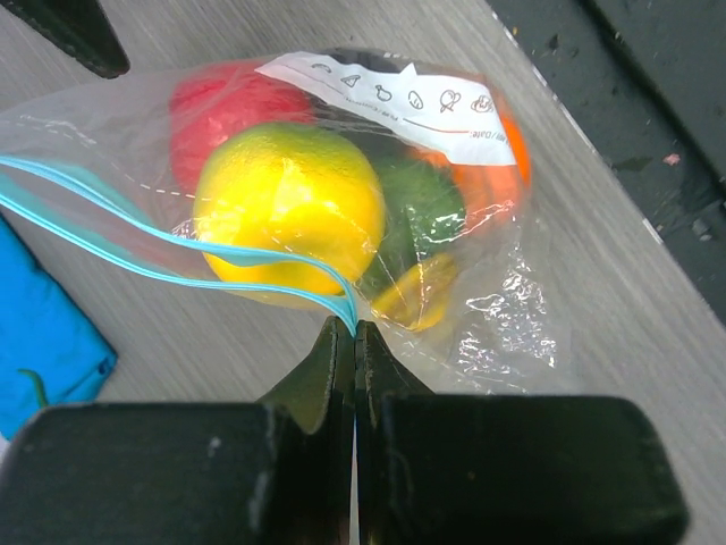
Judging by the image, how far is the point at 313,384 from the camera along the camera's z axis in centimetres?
8.9

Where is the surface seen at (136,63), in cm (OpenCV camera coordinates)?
(-18.6, -17.3, 35.9)

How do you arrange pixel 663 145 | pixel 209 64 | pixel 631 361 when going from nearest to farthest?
1. pixel 663 145
2. pixel 631 361
3. pixel 209 64

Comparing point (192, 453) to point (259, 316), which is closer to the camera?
point (192, 453)

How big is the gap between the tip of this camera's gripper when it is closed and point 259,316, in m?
0.25

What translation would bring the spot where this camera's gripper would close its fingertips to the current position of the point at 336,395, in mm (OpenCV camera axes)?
(-2, 5, -65)

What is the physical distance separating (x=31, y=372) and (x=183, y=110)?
1.389 ft

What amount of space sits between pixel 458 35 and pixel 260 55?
0.472 feet

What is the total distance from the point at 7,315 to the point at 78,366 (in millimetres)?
104

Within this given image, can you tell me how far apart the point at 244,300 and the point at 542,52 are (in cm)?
28.9

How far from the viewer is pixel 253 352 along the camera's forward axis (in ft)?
1.29

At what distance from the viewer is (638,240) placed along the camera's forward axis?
27.4 cm

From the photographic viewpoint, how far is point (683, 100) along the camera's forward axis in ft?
0.81

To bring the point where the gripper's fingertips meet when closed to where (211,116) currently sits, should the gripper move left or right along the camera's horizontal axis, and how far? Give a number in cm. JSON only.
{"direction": "left", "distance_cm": 6.1}

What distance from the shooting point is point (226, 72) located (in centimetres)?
20.3

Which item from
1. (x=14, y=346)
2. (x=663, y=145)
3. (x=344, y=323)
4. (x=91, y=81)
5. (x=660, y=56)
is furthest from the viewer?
(x=14, y=346)

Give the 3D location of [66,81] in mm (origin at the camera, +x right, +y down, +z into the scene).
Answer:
(-263, -171, 388)

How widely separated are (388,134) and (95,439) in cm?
17.5

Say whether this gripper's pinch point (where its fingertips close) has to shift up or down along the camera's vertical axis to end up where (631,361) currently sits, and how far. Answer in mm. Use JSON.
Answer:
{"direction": "down", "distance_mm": 39}

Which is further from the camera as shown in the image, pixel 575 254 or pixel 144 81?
pixel 144 81

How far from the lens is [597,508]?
0.097 ft

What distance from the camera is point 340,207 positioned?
15.2cm

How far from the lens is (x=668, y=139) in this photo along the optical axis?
267mm

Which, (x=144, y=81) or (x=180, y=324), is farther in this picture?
(x=180, y=324)

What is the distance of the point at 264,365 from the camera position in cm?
39.4

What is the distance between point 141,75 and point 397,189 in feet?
0.95

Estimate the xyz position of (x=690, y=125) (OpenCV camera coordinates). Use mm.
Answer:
(185, -85, 250)
